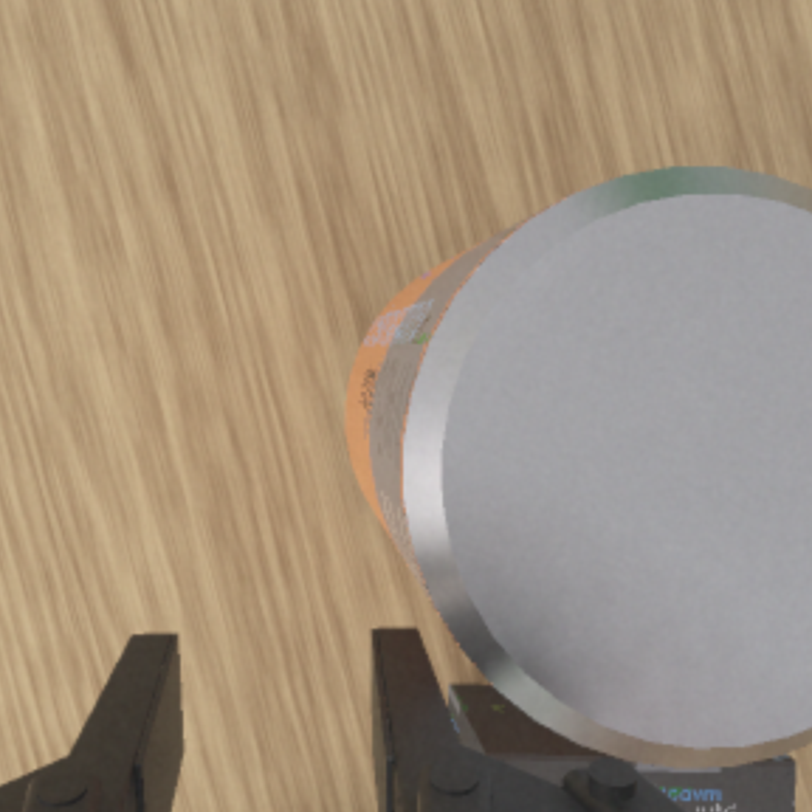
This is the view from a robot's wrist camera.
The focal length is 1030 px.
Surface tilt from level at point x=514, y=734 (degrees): 90
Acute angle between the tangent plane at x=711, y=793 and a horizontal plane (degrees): 0
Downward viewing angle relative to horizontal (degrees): 82
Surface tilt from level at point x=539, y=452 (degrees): 0
